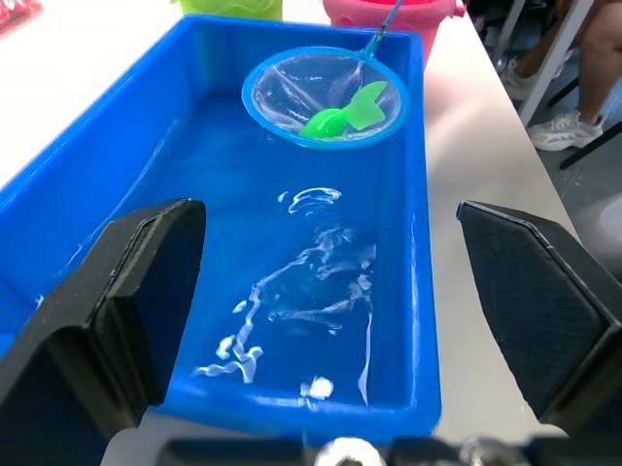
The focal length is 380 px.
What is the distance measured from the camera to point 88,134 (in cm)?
20.0

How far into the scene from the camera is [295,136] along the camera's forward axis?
0.174m

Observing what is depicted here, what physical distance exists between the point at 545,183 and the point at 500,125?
79mm

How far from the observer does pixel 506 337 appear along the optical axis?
0.257 feet

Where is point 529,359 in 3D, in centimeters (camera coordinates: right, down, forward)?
(4.0, 2.4, 7.0)

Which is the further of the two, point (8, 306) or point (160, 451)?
point (8, 306)

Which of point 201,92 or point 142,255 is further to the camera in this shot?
point 201,92

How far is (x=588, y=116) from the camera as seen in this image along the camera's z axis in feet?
4.025

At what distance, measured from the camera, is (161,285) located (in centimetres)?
6.6

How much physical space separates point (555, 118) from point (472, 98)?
1.212 m

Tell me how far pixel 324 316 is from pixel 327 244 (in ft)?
0.145

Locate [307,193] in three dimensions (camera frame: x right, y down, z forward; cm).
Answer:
(-0.2, -2.2, 23.7)

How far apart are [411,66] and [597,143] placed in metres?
1.264

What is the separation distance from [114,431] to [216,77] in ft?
0.965

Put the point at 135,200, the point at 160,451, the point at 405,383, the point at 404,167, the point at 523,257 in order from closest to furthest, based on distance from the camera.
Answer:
the point at 160,451 → the point at 523,257 → the point at 405,383 → the point at 404,167 → the point at 135,200

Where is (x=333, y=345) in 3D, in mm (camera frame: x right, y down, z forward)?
(10, 54, 179)

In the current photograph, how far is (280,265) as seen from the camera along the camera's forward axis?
20.6 cm

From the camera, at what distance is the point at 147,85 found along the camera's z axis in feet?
0.799

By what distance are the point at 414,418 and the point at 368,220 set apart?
0.137 metres

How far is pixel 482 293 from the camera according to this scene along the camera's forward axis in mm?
91

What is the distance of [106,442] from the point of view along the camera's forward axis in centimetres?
6.2

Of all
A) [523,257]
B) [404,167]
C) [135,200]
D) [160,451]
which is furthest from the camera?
[135,200]

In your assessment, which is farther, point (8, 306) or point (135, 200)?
point (135, 200)
